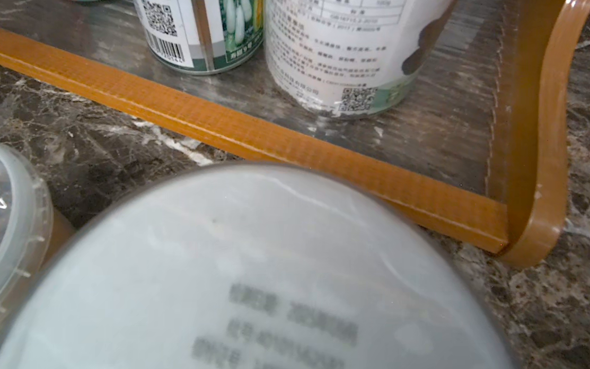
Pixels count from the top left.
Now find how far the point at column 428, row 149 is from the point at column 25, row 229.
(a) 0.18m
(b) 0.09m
(a)
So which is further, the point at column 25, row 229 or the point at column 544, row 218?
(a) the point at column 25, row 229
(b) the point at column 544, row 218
(b)
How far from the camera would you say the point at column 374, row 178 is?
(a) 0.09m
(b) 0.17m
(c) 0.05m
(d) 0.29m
(b)
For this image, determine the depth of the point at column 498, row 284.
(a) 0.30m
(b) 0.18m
(b)
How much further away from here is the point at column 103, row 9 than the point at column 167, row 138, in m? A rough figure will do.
0.03m
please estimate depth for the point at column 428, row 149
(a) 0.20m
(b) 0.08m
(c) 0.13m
(a)
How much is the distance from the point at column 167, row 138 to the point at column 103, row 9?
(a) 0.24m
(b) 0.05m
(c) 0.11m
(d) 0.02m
(c)
